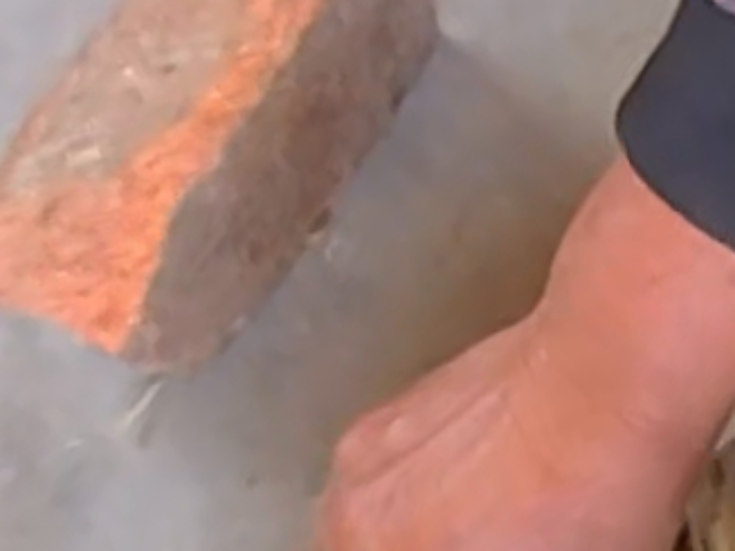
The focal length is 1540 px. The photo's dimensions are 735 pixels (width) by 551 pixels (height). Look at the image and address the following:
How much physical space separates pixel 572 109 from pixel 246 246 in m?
0.12

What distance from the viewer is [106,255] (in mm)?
422

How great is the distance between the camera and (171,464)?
50.1 cm

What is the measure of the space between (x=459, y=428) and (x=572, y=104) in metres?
0.20

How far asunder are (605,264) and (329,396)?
188mm

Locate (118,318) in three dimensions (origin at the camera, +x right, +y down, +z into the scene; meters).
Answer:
(-0.068, 0.011, 0.443)

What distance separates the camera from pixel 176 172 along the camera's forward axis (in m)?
0.42

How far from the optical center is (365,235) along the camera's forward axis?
513 millimetres

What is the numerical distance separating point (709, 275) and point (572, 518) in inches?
2.47

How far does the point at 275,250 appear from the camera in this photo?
49.9 centimetres

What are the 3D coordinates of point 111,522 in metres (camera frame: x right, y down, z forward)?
(-0.078, 0.076, 0.498)

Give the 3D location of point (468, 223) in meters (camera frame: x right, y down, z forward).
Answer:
(0.034, -0.017, 0.509)

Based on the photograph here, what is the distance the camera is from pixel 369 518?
35.2 cm

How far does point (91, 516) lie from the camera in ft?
1.64

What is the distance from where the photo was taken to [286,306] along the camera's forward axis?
20.08 inches

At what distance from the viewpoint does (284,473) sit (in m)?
0.49
